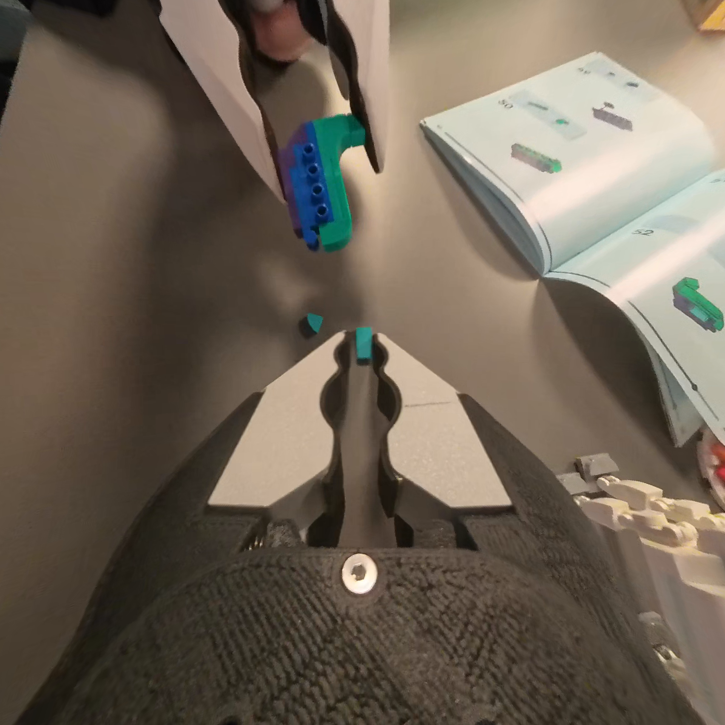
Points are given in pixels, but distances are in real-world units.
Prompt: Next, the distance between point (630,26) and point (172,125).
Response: 36.4 cm.

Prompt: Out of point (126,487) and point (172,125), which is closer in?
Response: Point (126,487).

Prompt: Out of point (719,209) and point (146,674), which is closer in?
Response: Point (146,674).

